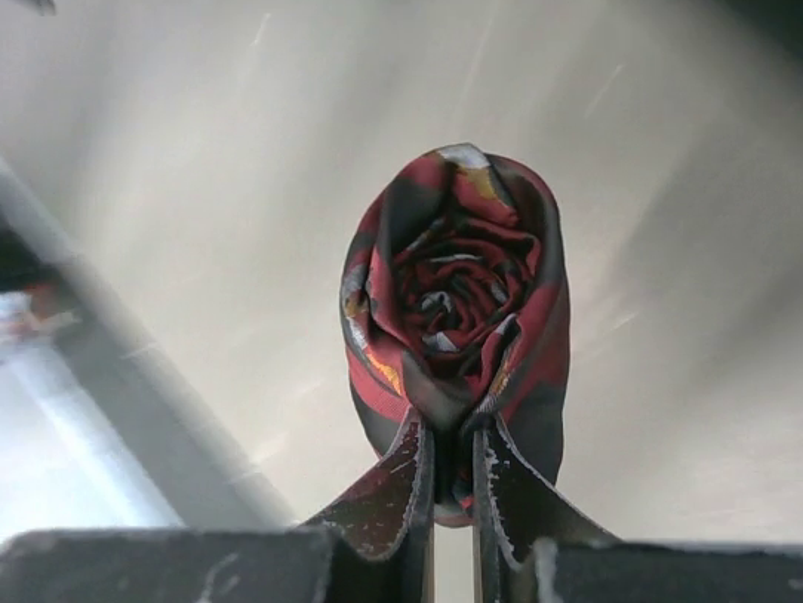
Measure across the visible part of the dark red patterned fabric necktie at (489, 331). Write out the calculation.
True size ≈ 5.5 cm
Edges: (348, 348), (568, 322)
Apparent size = √((568 − 348)² + (348 − 322)²) = 222 px
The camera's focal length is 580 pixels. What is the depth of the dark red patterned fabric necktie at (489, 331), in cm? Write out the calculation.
Depth = focal length × true size / apparent size = 580 × 5.5 / 222 = 14.4 cm
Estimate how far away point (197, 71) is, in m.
0.413
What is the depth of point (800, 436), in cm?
26.0
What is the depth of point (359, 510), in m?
0.084
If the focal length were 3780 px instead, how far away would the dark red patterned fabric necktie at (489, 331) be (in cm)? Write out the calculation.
Depth = focal length × true size / apparent size = 3780 × 5.5 / 222 = 93.6 cm
